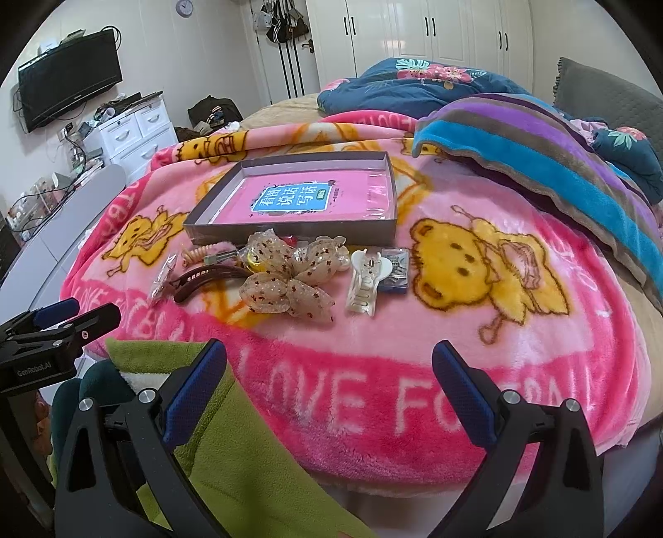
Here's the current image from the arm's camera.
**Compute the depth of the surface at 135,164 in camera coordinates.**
107.0 cm

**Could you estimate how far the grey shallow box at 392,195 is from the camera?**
34.1 cm

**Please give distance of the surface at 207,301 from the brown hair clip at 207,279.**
2.9 cm

